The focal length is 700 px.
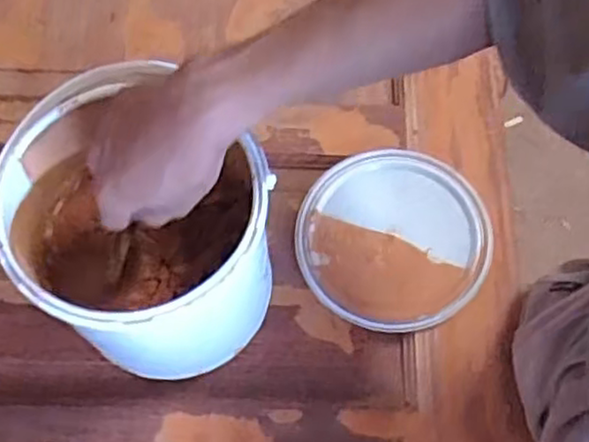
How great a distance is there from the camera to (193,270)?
0.55 meters

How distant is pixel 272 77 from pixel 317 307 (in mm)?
287

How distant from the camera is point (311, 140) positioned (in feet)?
2.28

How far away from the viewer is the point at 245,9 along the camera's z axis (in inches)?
30.95

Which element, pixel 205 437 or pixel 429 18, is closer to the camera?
pixel 429 18

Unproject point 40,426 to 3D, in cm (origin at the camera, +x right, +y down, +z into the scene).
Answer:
(-21.2, 17.2, 59.0)

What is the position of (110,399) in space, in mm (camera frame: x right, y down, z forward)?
(-156, 152, 602)

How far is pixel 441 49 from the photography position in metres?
0.43

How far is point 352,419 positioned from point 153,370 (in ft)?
0.58

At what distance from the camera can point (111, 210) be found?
1.452ft

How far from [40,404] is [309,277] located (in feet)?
0.84

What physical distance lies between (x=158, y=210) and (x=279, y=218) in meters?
0.24

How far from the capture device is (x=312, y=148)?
2.279 ft

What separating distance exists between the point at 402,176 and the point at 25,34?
0.42 metres

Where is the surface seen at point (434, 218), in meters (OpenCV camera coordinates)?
(0.132, -0.002, 0.658)

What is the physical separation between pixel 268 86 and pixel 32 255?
23.8cm

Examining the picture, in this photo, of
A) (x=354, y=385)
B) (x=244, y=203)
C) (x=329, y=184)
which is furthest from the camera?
(x=329, y=184)

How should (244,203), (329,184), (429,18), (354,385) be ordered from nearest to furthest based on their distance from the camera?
(429,18) < (244,203) < (354,385) < (329,184)

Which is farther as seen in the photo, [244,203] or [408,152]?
[408,152]

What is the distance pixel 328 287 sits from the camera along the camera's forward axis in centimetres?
63.5

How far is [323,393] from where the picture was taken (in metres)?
0.60

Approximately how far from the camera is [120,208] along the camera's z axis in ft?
1.44
